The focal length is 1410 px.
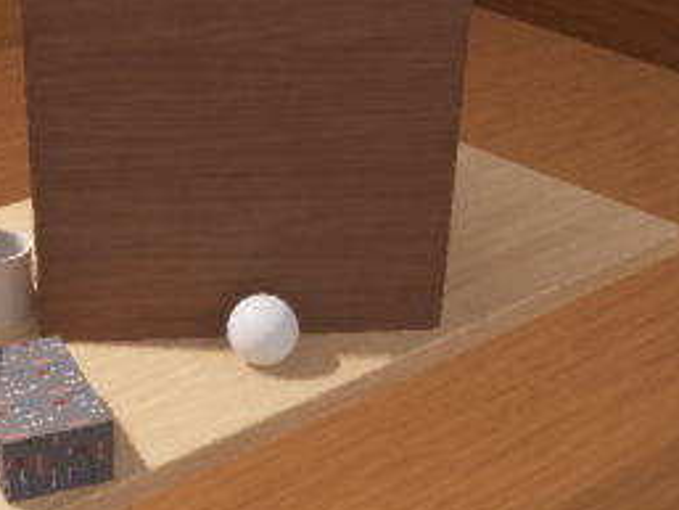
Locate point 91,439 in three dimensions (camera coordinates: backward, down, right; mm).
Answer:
(-1136, 152, -203)

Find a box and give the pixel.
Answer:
(35, 418)

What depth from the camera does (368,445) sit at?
2.87m

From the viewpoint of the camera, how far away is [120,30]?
1239 millimetres

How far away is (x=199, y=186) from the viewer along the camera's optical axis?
1318mm

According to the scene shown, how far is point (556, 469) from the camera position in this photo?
9.288ft

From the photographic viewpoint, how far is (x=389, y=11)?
50.20 inches

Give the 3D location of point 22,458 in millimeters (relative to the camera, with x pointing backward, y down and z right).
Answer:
(-1113, 165, -256)

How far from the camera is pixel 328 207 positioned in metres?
1.35

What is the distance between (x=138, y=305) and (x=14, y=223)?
0.32 m

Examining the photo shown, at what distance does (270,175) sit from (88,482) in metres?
0.35

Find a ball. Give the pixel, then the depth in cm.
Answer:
(262, 328), 131.0 cm

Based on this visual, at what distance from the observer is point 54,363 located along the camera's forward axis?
3.985 ft

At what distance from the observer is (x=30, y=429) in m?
1.12
